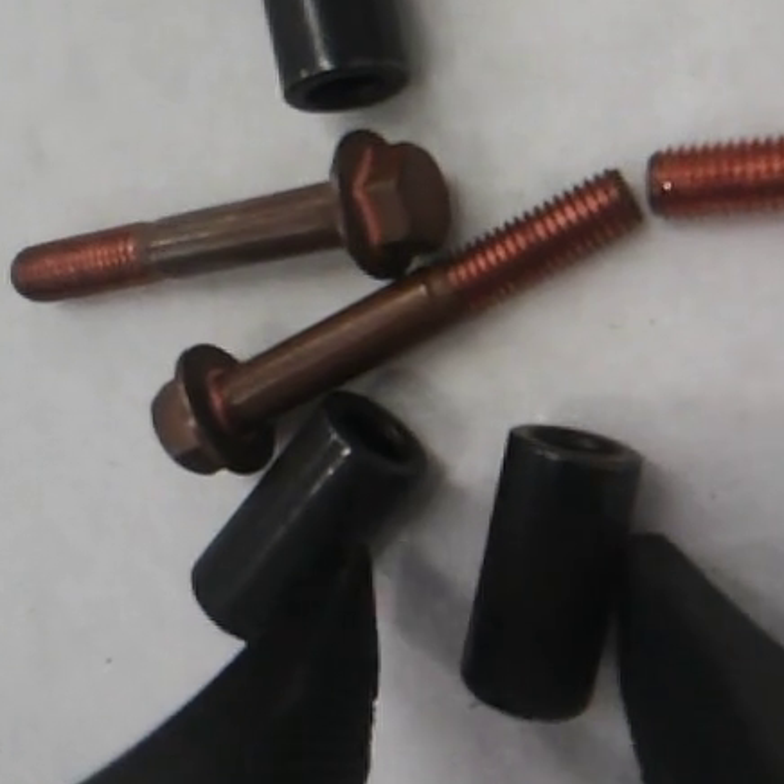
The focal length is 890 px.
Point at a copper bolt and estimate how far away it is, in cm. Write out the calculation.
Pixel: (213, 414)
Opposite edges: (158, 437), (592, 253)
Apparent span = √((592 - 158)² + (437 - 253)²) = 471 px
Actual span ≈ 6.2 cm
Depth = focal length · actual span / apparent span = 890 · 6.2 / 471 = 11.7 cm
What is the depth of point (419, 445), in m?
0.122
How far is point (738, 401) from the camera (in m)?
0.110
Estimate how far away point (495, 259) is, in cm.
11.1
